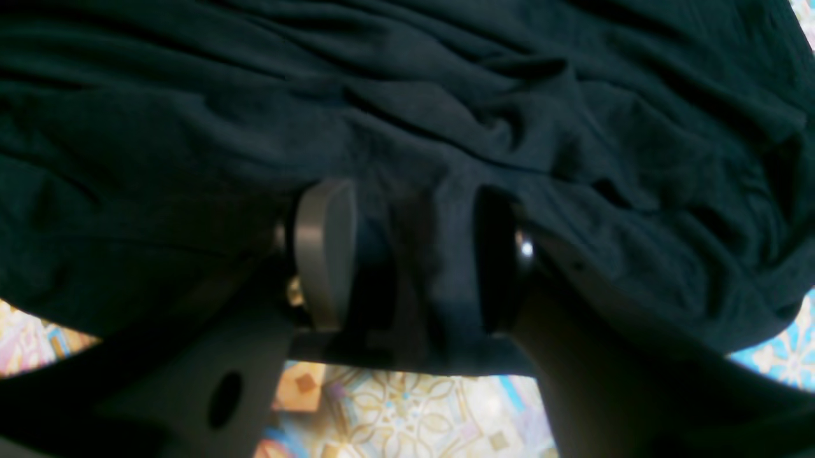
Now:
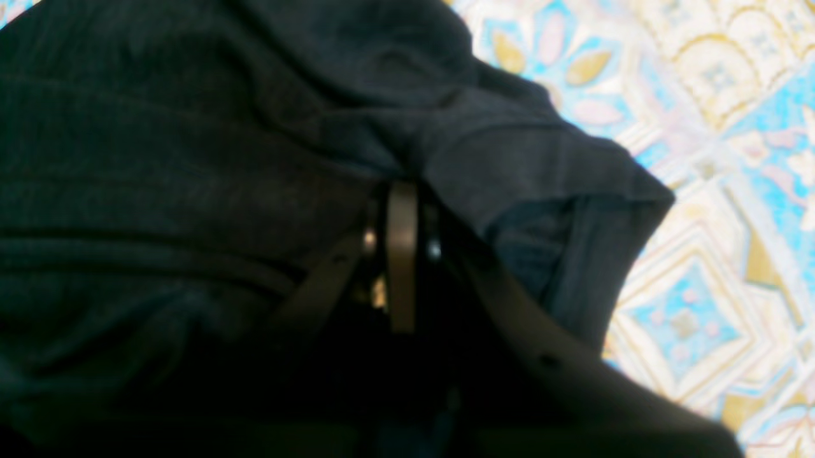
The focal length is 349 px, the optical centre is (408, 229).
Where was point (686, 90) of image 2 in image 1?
out of view
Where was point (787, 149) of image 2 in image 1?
out of view
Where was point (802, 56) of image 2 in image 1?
out of view
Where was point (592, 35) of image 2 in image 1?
out of view
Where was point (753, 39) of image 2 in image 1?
out of view
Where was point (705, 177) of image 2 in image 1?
out of view
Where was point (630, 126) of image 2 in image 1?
out of view
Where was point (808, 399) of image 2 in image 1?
out of view
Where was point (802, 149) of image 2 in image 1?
out of view
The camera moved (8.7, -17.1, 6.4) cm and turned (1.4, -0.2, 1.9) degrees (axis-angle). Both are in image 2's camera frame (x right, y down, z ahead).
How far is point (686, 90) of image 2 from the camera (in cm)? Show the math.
In image 1: out of view, so can't triangulate
Estimated depth ≈ 12.8 cm
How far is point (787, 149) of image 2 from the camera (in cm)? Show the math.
In image 1: out of view, so can't triangulate
Estimated depth ≈ 12.5 cm
